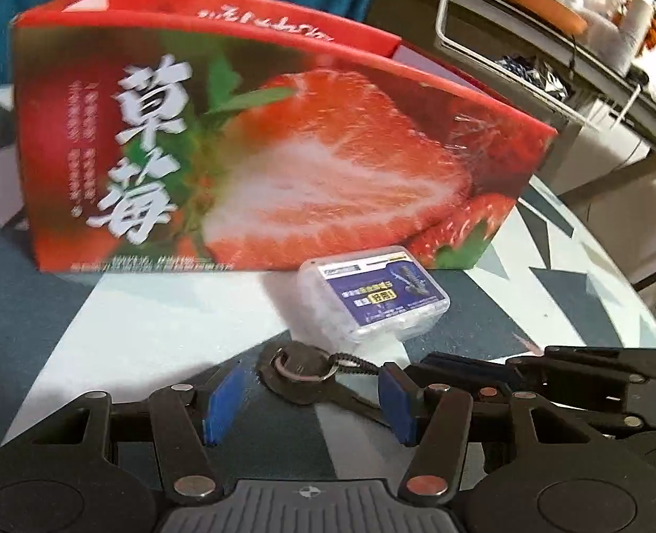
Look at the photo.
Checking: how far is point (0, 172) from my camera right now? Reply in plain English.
It's roughly 0.206m from the lens.
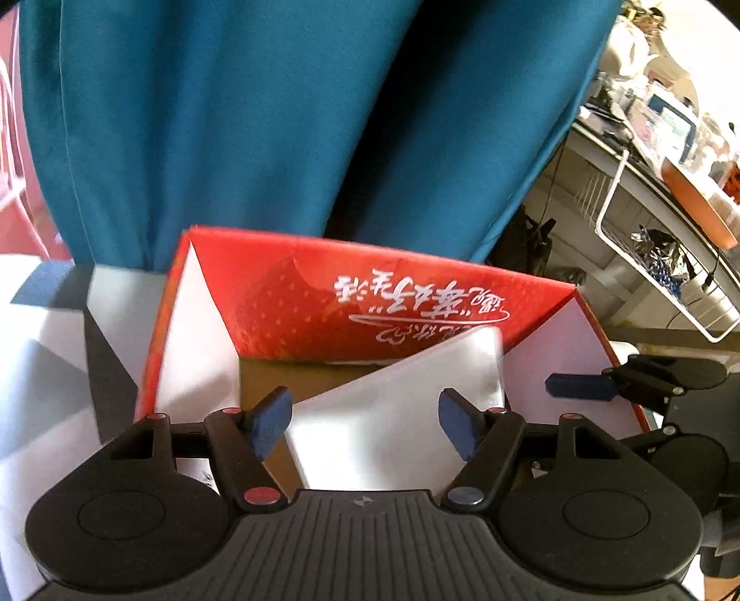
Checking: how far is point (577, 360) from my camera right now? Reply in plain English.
It's roughly 0.241m from the lens.
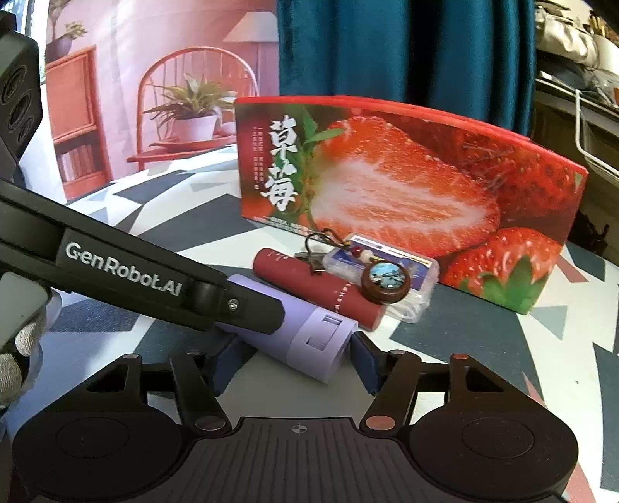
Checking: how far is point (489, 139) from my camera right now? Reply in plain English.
It's roughly 0.142m from the lens.
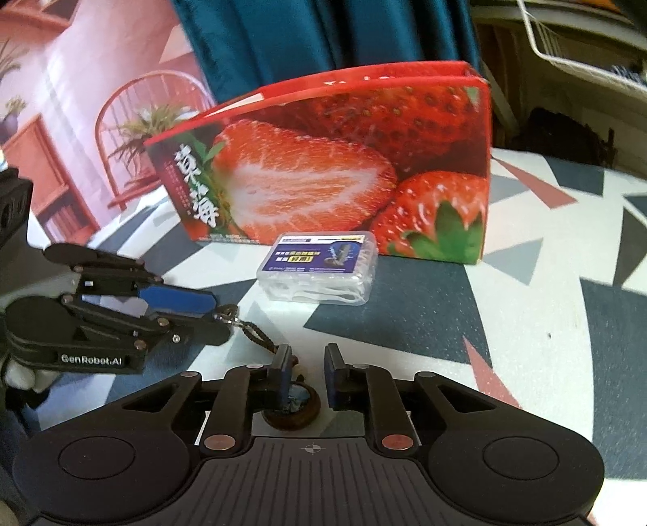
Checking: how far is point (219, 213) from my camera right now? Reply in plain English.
It's roughly 0.274m from the lens.
